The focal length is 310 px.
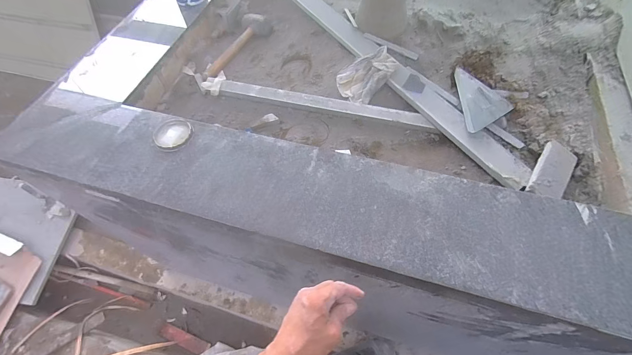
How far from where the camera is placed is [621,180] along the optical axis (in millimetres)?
660

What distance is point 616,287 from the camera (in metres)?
0.502

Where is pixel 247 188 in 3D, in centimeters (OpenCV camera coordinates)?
(-14.3, 2.3, 63.5)

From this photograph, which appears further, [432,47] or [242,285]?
[242,285]

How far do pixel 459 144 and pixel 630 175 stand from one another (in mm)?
343

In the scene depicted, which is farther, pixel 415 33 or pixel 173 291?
pixel 173 291

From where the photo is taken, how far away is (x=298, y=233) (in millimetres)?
573

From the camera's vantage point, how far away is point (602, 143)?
2.464ft

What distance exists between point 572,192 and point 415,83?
475 millimetres

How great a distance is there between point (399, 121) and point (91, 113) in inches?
32.51

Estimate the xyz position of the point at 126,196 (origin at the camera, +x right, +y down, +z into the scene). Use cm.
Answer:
(-40.2, 3.9, 64.7)

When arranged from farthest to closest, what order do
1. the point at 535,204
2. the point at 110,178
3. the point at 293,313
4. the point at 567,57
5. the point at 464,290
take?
the point at 567,57
the point at 110,178
the point at 535,204
the point at 464,290
the point at 293,313

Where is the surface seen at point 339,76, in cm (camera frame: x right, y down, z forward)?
(7.4, -31.3, 94.6)

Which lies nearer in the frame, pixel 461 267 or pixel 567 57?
pixel 461 267

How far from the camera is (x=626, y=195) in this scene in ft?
2.099

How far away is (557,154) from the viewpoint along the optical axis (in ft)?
2.403

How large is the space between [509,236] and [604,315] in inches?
6.55

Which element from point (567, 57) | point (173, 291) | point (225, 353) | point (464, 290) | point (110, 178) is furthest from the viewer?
point (173, 291)

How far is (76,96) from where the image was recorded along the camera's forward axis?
2.712ft

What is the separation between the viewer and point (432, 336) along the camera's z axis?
1.360 m

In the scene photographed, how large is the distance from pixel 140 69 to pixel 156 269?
45.26 inches

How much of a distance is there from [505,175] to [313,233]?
510mm

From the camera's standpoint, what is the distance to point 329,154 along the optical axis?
2.210 feet
